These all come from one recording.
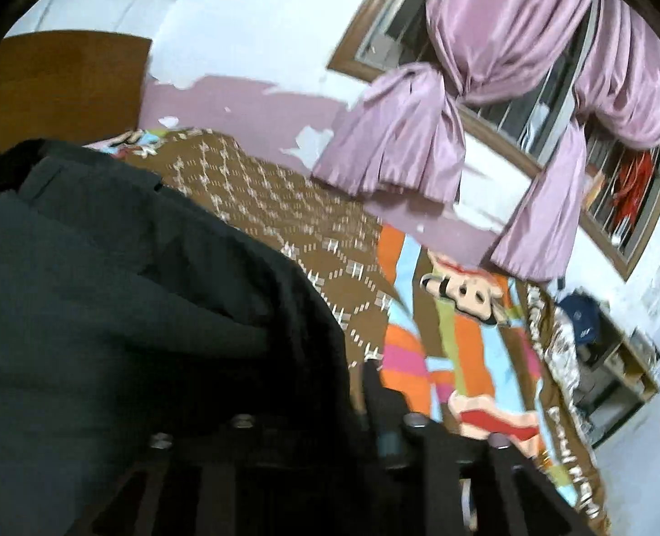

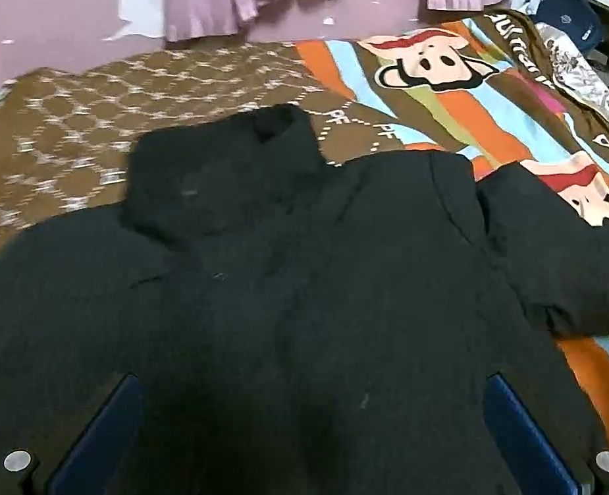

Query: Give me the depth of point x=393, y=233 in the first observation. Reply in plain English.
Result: The camera is 0.750 meters from point x=393, y=233 in the first observation.
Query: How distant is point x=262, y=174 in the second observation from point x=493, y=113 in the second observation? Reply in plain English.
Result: Looks like 0.537 meters.
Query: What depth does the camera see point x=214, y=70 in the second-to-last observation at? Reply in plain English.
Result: 0.824 meters.
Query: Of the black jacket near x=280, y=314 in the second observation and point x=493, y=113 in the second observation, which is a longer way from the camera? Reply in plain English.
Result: Point x=493, y=113 in the second observation sits farther back.
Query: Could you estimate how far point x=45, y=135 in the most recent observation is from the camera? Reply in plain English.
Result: It's about 0.550 meters away.
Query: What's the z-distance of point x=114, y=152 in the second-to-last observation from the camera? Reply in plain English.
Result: Around 0.587 meters.
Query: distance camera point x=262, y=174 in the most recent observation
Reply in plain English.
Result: Looks like 0.345 meters.
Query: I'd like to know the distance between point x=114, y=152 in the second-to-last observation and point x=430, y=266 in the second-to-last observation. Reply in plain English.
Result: About 0.997 meters, straight-line.
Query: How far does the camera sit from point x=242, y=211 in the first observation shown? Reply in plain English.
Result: About 0.517 meters from the camera.
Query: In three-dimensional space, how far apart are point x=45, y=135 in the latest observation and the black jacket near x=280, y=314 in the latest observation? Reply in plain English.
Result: Just about 0.555 meters.
